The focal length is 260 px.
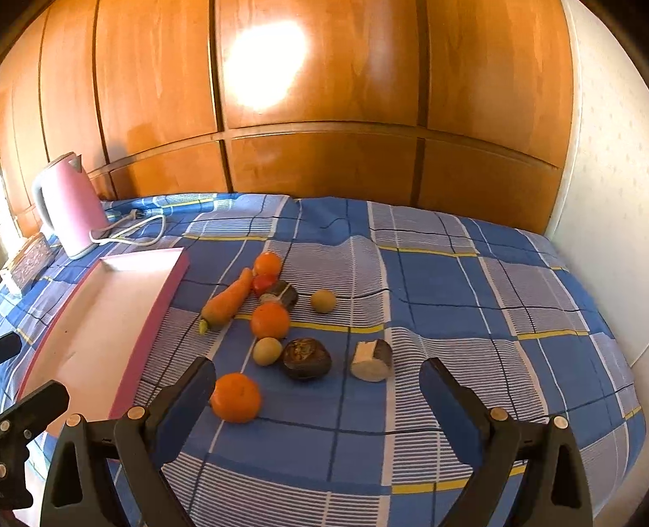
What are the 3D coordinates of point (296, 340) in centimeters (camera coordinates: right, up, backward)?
(-2.5, -6.9, -22.1)

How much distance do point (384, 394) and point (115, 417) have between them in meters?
0.23

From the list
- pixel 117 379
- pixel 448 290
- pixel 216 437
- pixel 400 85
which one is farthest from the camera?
pixel 400 85

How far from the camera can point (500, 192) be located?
448 mm

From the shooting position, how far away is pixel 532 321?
248mm

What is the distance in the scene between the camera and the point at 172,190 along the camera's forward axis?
1.710 feet

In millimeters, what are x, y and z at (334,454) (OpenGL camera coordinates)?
(9, -139, -150)

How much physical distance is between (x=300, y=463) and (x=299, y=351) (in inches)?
3.75

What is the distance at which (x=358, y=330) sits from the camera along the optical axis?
0.832 ft

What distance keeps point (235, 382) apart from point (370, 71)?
49.7cm

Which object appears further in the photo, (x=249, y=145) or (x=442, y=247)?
(x=249, y=145)

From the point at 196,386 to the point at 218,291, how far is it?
237 millimetres

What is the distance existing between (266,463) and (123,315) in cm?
26.3

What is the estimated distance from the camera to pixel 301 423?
0.17 m

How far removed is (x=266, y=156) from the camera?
0.47m

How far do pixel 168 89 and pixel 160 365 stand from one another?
53.6 cm

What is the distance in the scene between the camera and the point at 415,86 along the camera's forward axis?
363mm

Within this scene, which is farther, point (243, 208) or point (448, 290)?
point (243, 208)

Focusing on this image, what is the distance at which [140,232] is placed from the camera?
1.461ft

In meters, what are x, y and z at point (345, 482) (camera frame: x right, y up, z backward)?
(0.017, -0.152, -0.131)

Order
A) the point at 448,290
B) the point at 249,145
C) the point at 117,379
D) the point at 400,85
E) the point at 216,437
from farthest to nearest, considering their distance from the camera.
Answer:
the point at 249,145
the point at 400,85
the point at 448,290
the point at 117,379
the point at 216,437

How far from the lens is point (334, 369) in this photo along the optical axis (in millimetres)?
216
